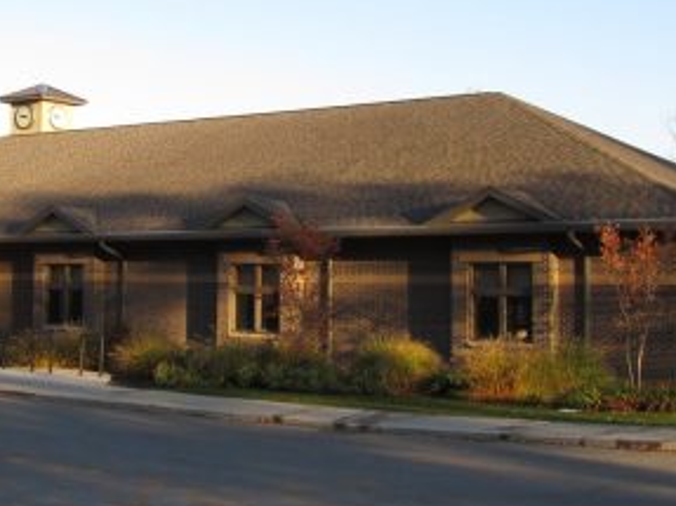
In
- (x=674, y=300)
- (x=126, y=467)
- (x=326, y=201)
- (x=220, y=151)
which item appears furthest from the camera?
(x=220, y=151)

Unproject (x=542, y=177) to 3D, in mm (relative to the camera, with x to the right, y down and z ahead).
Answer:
(4120, -1521, 26563)

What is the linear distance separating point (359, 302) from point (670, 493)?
1455 cm

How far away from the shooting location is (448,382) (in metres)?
24.3

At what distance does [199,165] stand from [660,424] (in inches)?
670

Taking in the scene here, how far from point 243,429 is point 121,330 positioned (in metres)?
11.5

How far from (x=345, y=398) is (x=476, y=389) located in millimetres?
2396

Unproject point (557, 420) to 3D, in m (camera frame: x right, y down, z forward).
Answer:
(3.38, 2.59, 20.43)

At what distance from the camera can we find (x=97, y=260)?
31.6m

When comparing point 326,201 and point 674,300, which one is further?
point 326,201

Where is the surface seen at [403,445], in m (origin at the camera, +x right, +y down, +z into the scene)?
(0.89, 2.63, 17.86)

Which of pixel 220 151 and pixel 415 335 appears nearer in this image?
pixel 415 335

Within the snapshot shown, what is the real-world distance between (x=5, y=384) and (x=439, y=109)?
1295 centimetres

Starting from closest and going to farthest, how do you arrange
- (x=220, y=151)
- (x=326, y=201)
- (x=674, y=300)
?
(x=674, y=300), (x=326, y=201), (x=220, y=151)

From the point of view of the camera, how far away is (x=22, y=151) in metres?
40.6

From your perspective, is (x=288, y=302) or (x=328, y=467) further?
(x=288, y=302)

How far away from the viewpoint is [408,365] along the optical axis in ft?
80.5

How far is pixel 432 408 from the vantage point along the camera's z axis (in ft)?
73.1

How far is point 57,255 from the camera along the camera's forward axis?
1279 inches

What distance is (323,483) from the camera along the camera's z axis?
46.0 ft

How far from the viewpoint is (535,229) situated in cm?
2463

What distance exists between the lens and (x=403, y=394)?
80.2ft

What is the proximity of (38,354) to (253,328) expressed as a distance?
562 centimetres
